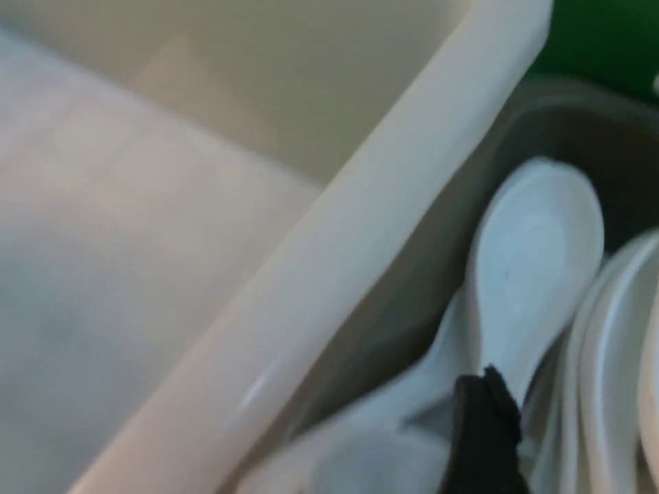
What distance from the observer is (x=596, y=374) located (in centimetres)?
17.2

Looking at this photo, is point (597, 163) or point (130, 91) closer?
point (597, 163)

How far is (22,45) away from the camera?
0.394 metres

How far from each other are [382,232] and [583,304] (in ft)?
0.263

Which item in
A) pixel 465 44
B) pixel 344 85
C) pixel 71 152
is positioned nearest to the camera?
pixel 465 44

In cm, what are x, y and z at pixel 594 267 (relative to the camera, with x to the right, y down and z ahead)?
(8.4, 0.7, 19.2)

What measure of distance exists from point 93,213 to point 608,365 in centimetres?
25.8

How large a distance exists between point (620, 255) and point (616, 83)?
0.063 meters

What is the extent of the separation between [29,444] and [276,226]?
0.145 m

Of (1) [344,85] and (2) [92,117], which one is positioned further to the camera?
(2) [92,117]

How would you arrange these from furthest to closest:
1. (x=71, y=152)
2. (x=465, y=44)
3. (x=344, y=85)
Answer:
1. (x=71, y=152)
2. (x=344, y=85)
3. (x=465, y=44)

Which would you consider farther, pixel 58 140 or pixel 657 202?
pixel 58 140

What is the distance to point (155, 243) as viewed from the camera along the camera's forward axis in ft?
1.042

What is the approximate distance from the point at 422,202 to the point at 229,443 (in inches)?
2.73

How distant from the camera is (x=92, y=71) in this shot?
1.207 ft

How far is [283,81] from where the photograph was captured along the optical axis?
0.270 meters

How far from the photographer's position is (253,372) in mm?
131

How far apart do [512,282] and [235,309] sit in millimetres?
97

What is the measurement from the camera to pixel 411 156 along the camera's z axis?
0.498 ft

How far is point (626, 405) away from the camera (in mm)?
168

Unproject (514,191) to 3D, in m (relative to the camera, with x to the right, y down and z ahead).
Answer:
(0.062, -0.019, 0.206)

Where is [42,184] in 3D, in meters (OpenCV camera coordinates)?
(-0.150, -0.033, 0.341)

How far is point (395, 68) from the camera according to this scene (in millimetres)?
221
